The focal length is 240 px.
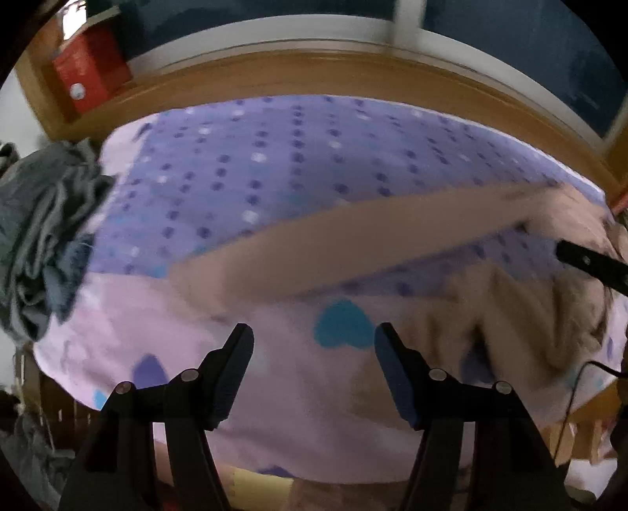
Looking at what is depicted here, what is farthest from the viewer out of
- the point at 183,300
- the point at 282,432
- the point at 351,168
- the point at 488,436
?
the point at 351,168

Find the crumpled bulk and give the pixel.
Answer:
(530, 314)

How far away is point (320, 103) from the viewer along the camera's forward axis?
0.888ft

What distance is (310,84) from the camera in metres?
0.26

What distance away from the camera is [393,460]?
0.12 meters

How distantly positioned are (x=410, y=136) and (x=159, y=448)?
417mm

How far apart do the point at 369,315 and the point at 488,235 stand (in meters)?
0.16

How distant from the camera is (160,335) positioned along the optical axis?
167 mm

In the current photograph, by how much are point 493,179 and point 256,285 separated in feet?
1.00

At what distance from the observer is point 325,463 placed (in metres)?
0.13

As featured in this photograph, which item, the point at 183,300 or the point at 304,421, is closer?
the point at 304,421

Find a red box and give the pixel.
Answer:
(90, 74)

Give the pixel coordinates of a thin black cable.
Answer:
(574, 392)

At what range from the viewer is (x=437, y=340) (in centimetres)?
15.8

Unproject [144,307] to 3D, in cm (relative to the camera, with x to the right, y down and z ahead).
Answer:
(-15.2, 3.6, 17.6)

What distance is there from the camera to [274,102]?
275 mm

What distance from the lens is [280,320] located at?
17.0 cm

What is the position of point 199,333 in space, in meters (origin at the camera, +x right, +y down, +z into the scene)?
(-0.089, 0.051, 0.168)

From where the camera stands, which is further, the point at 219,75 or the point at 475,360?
the point at 219,75

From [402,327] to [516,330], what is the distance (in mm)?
110
